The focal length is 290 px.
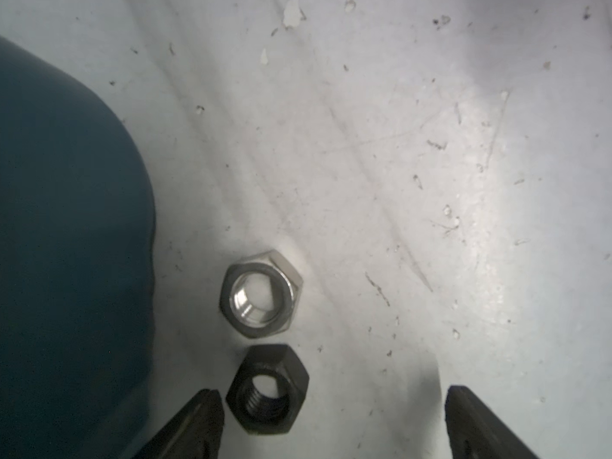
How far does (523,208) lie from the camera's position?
0.297 feet

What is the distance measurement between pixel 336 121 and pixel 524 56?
0.061 m

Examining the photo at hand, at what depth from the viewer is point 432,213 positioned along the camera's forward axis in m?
0.093

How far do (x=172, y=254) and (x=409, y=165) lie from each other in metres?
0.084

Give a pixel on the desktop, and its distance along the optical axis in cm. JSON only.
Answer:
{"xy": [479, 198], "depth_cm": 9.1}

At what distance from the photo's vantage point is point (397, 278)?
3.77 inches

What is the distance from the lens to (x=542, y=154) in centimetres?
8.9

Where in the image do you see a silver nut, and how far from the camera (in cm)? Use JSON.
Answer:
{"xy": [261, 294], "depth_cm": 9.7}

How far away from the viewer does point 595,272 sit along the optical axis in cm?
9.1

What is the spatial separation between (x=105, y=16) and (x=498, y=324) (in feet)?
0.519

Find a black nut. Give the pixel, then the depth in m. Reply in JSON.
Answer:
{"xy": [267, 389], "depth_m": 0.102}

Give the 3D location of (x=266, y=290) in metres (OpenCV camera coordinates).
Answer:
(-0.013, 0.019, 0.097)

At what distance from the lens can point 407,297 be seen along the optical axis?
9.6 cm

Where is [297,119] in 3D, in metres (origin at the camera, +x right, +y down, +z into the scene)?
(-0.002, -0.033, 0.094)

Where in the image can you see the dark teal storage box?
(10,244)

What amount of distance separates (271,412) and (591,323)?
0.111 m

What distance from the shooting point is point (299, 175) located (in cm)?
9.5

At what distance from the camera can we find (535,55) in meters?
0.086
